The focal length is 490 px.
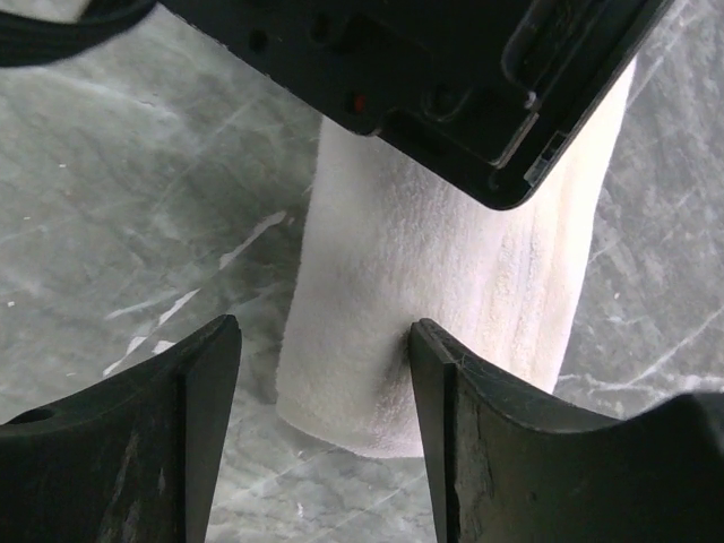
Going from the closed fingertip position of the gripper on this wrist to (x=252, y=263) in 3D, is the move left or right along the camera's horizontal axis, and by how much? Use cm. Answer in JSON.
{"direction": "left", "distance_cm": 2.8}

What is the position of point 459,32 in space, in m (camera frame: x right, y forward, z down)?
(0.012, 0.061, -0.030)

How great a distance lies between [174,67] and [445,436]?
140mm

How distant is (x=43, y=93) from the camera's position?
5.68 inches

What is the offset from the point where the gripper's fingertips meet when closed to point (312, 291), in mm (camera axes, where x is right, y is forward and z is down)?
(-5, 12, -11)

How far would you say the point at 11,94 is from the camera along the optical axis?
14.1cm

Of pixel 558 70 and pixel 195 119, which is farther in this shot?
pixel 195 119

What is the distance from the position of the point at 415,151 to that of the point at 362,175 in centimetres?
7.4

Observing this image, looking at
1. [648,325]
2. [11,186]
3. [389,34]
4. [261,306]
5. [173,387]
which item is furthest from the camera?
[648,325]

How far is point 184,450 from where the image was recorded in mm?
98

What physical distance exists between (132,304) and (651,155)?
24.9 centimetres

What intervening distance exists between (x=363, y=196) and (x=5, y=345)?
12.3 centimetres

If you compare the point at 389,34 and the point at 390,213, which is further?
the point at 390,213

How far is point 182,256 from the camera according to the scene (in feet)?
0.548

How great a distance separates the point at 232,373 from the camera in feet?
0.460

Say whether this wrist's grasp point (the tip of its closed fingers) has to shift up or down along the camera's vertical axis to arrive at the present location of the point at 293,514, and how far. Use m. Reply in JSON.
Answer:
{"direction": "down", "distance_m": 0.080}

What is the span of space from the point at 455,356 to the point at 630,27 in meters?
0.068

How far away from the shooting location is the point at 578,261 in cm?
21.2

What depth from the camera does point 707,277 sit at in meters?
0.280

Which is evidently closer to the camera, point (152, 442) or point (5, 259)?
point (152, 442)

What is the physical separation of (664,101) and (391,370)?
20.2 cm

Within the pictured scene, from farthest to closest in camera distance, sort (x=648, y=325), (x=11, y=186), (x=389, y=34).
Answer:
(x=648, y=325), (x=11, y=186), (x=389, y=34)

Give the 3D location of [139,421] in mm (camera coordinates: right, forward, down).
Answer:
(-36, 77, 24)

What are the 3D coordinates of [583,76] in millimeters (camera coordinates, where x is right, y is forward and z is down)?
(32, 71, -28)

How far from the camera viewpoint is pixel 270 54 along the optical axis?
77mm

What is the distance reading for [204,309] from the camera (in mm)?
172

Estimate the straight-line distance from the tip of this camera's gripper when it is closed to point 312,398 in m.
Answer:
0.029
